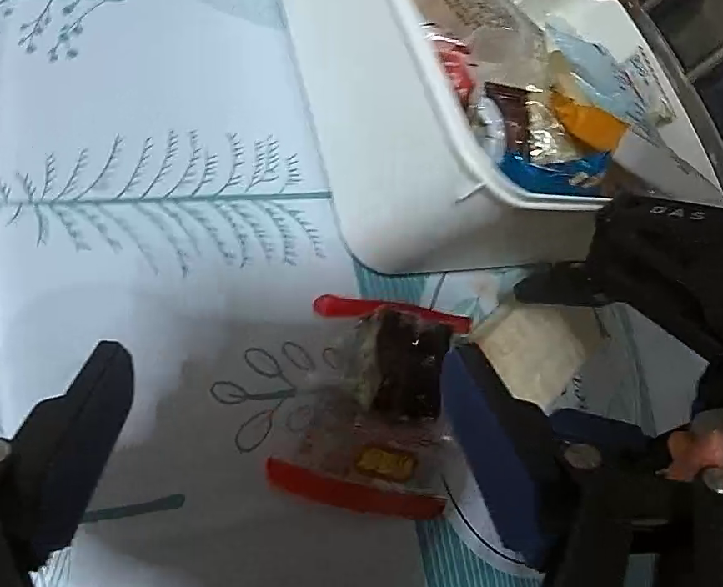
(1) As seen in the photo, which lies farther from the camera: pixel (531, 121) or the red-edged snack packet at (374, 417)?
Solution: pixel (531, 121)
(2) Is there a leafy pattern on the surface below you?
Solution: Yes, there is.
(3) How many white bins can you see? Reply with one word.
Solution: One
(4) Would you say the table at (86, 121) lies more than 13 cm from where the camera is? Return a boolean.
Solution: true
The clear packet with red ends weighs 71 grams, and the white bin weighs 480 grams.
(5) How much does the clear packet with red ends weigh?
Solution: The clear packet with red ends weighs 71 grams.
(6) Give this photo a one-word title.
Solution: Snacks
